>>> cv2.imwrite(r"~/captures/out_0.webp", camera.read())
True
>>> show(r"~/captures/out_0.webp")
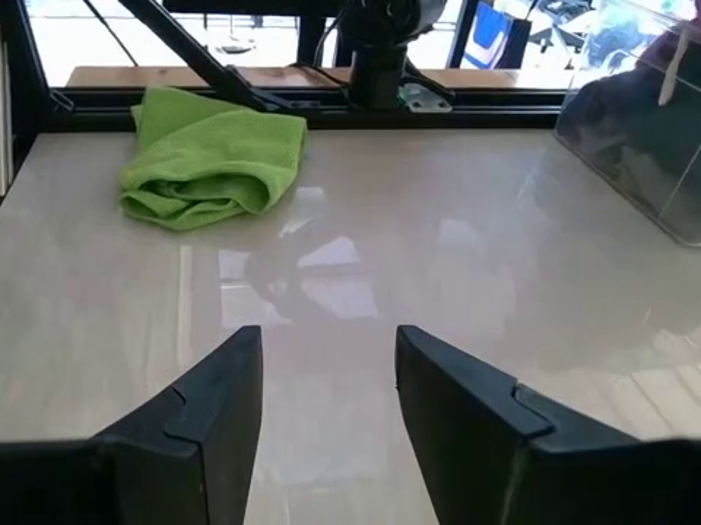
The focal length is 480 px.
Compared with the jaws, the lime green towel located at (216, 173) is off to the left.
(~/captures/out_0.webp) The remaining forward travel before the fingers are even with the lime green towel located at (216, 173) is 11.2 inches.
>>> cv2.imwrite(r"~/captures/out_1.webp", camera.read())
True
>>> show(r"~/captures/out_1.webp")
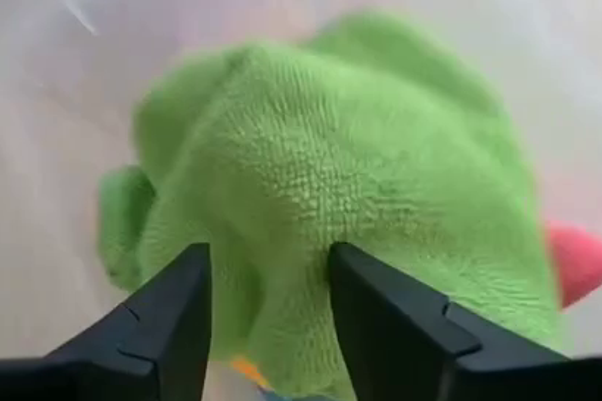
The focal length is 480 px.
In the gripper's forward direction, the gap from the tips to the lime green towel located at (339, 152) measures 0.3 inches.
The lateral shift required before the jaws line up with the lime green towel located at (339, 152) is 0.6 inches to the right.
